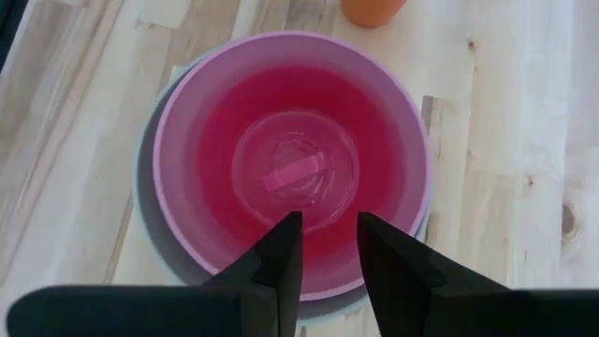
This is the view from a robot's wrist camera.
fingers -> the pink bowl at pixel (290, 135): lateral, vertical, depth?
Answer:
Left 1.9 centimeters / up 0.0 centimeters / forward 12.9 centimeters
